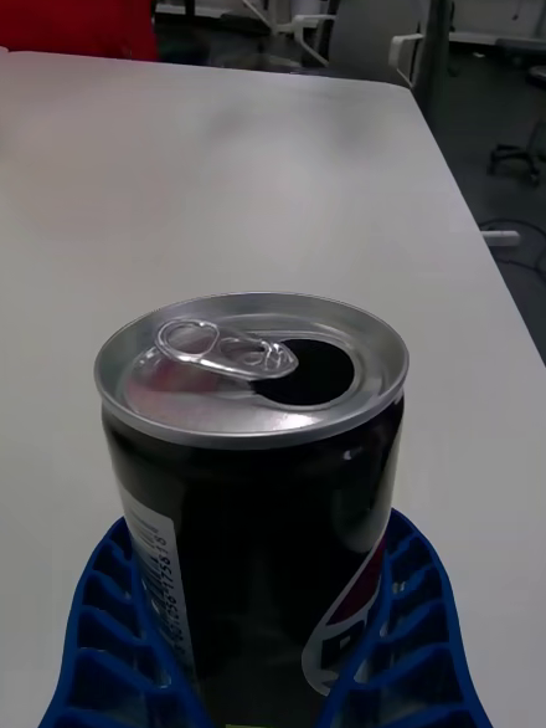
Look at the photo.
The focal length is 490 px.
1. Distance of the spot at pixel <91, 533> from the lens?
I'd estimate 17.2 cm.
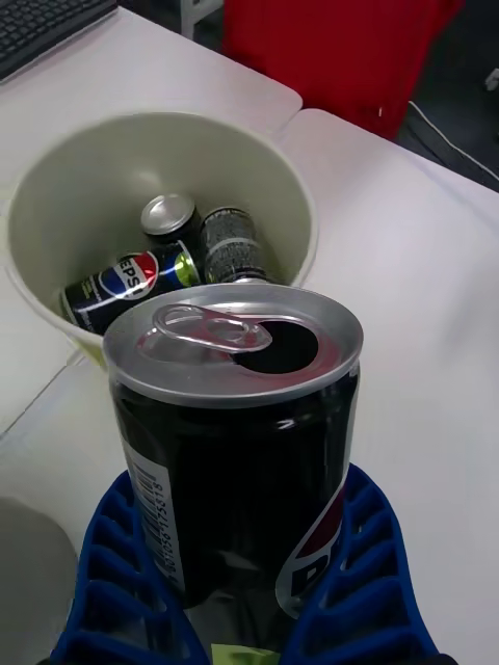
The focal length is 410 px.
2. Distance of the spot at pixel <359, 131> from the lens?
I'd estimate 66.8 cm.
